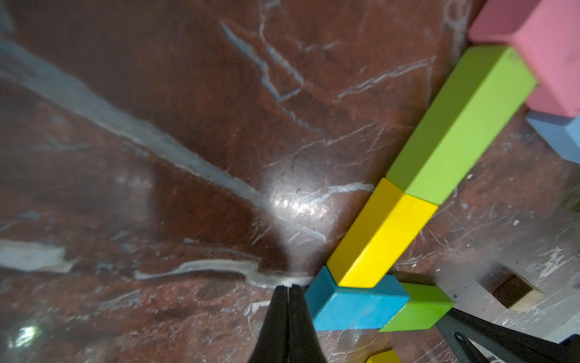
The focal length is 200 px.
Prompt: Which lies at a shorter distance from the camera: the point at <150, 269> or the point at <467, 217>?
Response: The point at <150, 269>

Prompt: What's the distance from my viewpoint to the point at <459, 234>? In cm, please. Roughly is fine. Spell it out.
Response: Thirteen centimetres

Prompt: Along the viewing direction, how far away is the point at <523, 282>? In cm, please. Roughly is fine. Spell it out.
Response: Twenty centimetres

